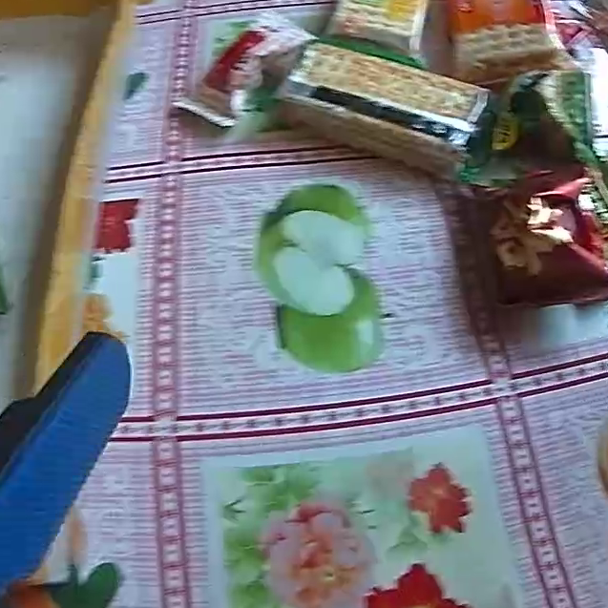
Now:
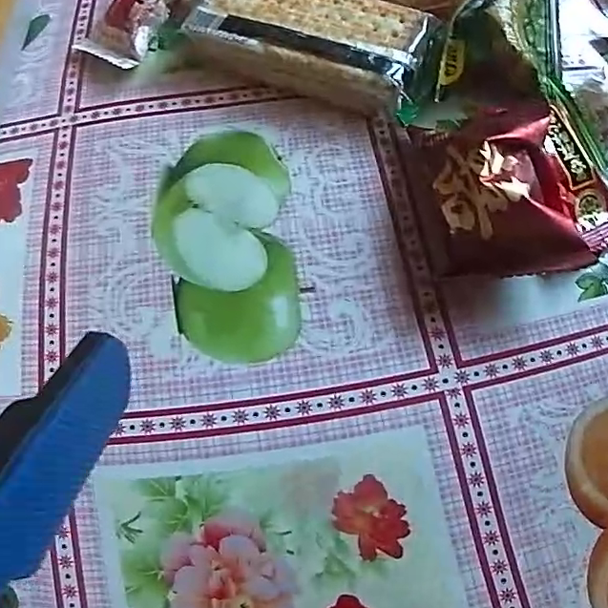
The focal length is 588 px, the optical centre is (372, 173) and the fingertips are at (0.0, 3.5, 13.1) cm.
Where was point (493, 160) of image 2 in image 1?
[541, 212]
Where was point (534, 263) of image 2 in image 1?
[570, 296]
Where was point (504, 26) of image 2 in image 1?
[548, 101]
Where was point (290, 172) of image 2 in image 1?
[371, 219]
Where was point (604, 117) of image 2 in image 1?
out of view
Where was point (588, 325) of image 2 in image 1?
out of view
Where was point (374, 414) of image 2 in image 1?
[443, 415]
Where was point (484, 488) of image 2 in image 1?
[531, 476]
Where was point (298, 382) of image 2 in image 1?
[380, 388]
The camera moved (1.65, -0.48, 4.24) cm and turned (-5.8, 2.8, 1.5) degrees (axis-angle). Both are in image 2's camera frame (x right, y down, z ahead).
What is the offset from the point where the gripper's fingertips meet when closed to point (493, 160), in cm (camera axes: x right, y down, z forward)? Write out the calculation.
In image 1: (541, 212)
Lens distortion: too large to triangulate
Depth ≈ 17.8 cm
Right of the camera = (x − centre x) × depth / focal length = (493 − 372) × 17.8 / 588 = 3.7 cm
Down from the camera = (y − centre y) × depth / focal length = (160 − 173) × 17.8 / 588 = -0.4 cm
From the fingertips = (right, down, depth) − fingertips = (3.7, -0.4, 17.8) − (0.0, 3.5, 13.1) = (3.7, -3.9, 4.7) cm
If I closed now, would that point be between the fingertips? no
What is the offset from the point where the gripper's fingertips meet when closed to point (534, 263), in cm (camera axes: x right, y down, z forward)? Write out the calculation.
In image 1: (570, 296)
Lens distortion: too large to triangulate
Depth ≈ 16.7 cm
Right of the camera ≈ 4.8 cm
Down from the camera ≈ 2.7 cm
From the fingertips = (right, down, depth) − fingertips = (4.8, 2.7, 16.7) − (0.0, 3.5, 13.1) = (4.8, -0.8, 3.6) cm
If I closed now, would that point be between the fingertips? no
